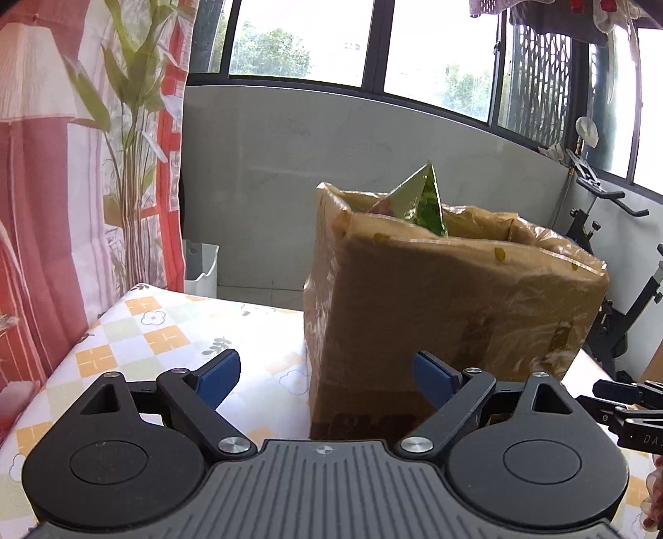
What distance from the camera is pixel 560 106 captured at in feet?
4.67

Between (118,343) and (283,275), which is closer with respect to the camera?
(118,343)

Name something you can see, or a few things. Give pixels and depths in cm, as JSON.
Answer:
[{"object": "shiny green snack bag", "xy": [423, 202], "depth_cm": 27.2}]

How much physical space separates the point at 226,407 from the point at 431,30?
1.81 m

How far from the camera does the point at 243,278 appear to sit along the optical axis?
150.8 centimetres

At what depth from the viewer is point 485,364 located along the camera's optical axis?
236mm

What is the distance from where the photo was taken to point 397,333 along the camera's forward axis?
0.22m

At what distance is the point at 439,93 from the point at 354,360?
5.344 ft

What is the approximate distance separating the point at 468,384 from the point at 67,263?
0.48 meters

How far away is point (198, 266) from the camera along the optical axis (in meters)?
1.07

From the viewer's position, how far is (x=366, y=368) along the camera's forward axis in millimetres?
232

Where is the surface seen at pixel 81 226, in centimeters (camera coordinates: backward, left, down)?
(-35.2, 36.2, -8.2)

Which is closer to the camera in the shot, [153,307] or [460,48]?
[153,307]

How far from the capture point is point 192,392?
8.2 cm

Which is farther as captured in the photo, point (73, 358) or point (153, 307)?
point (153, 307)

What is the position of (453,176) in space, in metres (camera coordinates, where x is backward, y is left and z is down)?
(-1.409, -0.644, -0.527)

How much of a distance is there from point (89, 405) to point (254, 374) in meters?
0.30

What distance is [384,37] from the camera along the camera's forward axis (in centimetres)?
117.3
